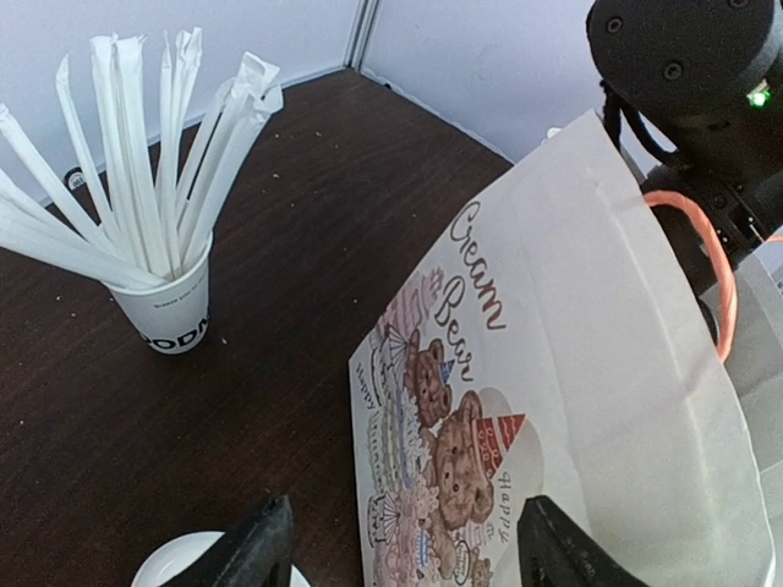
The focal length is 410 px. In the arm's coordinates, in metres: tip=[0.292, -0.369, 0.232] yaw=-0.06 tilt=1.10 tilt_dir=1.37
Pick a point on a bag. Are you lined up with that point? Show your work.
Bag: at (593, 394)
Spot straight below the gripper: (325, 552)
Error right in the image ≈ 0.061 m
Error up in the image ≈ 0.037 m
Image right, in the arm's axes = (cos(yaw), sin(yaw)) = (cos(-0.06), sin(-0.06)) = (0.998, -0.060)
Image up, in the arm's axes = (-sin(yaw), cos(yaw)) = (0.060, 0.998)
Move = error right × image right + error up × image up = 0.061 × (0.998, -0.060) + 0.037 × (0.060, 0.998) = (0.063, 0.033) m
New position = tip + move = (0.292, -0.369) + (0.063, 0.033) = (0.355, -0.336) m
Length of the move = √(0.063² + 0.033²) = 0.071 m
Lined up (within 0.02 m)? 0.071 ≥ 0.02, so no
